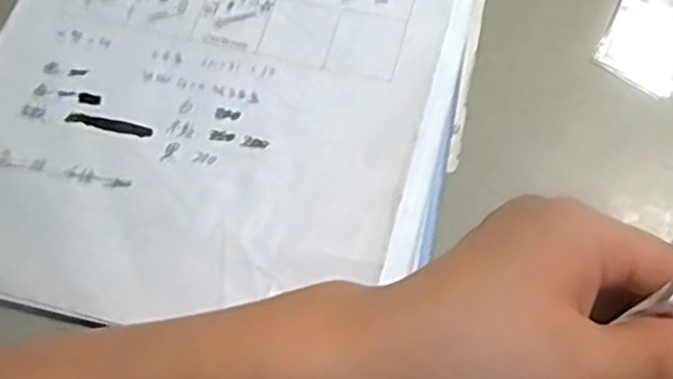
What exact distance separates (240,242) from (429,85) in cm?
10.9

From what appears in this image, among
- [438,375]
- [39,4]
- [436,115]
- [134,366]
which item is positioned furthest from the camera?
[39,4]

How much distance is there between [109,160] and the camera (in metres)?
0.339

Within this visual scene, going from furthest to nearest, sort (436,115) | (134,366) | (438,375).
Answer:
1. (436,115)
2. (134,366)
3. (438,375)

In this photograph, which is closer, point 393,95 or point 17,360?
point 17,360

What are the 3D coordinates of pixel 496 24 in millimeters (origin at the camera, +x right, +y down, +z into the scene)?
(79, -81, 345)

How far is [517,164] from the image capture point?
327 mm

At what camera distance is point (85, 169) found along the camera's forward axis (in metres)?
0.337

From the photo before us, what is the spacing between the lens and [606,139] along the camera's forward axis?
0.326m

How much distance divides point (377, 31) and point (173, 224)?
0.128m

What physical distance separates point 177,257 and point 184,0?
0.129 m

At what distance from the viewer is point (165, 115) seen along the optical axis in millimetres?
341

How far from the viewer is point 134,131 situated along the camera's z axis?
344mm

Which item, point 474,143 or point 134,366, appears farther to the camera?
point 474,143

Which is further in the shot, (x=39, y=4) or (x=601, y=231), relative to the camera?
(x=39, y=4)

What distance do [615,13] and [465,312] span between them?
0.191 metres

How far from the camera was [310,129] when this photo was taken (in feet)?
1.091

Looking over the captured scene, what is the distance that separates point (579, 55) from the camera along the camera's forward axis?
0.338 meters

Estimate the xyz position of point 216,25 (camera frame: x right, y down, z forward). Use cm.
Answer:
(-5.8, -8.0, 35.4)

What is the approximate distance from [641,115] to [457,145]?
88mm

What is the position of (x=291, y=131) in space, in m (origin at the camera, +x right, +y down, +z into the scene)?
(-0.020, -0.027, 0.333)

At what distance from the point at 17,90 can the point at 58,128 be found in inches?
1.15

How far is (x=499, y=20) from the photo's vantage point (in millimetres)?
345
